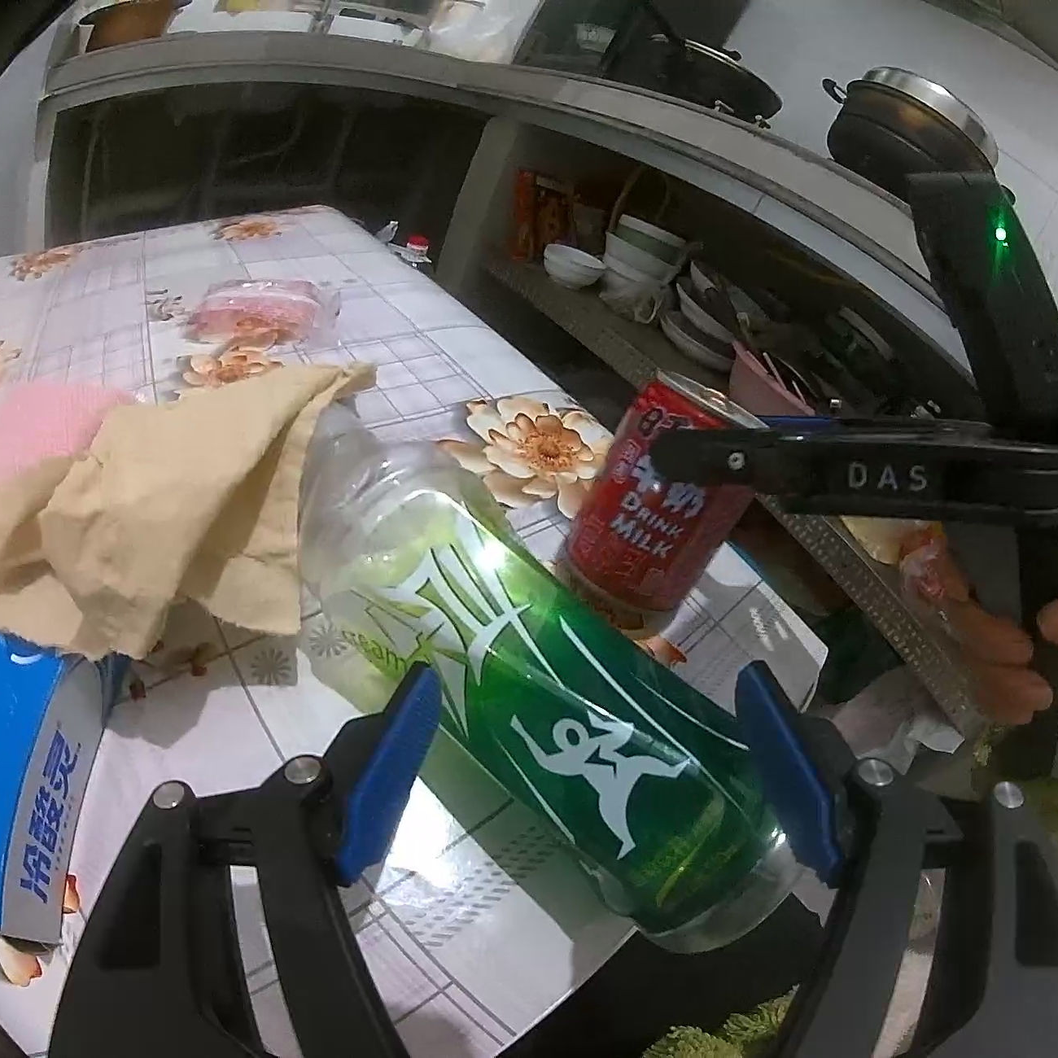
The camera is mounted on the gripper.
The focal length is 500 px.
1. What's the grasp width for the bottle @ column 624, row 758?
around 0.052m
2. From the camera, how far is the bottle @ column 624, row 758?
around 0.113m
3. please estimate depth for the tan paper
around 0.098m
